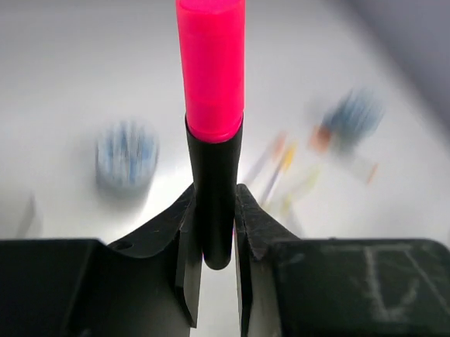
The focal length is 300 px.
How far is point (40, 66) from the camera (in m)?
0.378
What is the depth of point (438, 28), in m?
0.629
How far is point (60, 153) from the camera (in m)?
0.342
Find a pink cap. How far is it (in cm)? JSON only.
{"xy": [210, 8], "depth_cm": 6.4}
